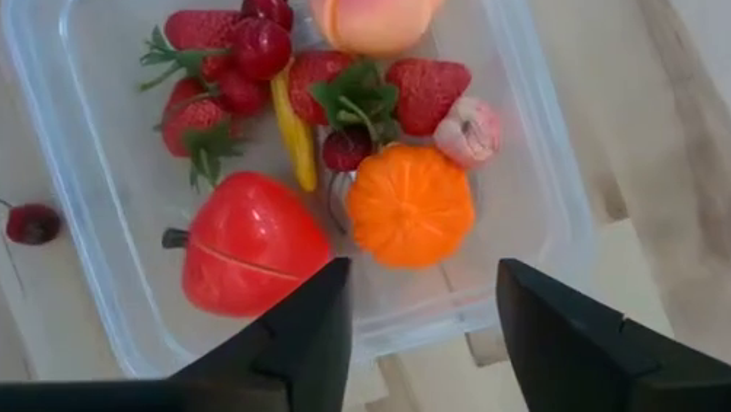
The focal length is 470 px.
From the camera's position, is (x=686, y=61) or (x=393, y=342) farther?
(x=686, y=61)

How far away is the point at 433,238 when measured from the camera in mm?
182

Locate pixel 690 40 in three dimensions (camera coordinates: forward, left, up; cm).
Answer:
(19.2, -13.9, 7.1)

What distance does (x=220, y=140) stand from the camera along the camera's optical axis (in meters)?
0.21

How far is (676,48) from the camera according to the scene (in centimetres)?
19.3

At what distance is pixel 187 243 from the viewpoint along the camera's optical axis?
189 mm

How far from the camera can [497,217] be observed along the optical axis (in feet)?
0.70

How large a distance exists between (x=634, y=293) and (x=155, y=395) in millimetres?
218

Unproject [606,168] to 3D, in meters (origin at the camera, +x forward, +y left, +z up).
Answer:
(0.202, -0.106, 0.017)

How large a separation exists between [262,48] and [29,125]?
0.14 m

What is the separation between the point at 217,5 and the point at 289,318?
0.643ft

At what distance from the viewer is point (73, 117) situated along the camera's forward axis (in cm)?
17.8

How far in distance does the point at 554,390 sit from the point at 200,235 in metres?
0.14

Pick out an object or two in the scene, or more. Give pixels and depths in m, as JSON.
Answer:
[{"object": "red fruit", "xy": [252, 246], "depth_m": 0.179}]

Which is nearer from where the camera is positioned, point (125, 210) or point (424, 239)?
point (424, 239)

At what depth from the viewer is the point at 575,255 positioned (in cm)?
20.8

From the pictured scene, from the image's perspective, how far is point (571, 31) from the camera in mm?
200

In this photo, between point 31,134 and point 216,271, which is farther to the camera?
point 31,134
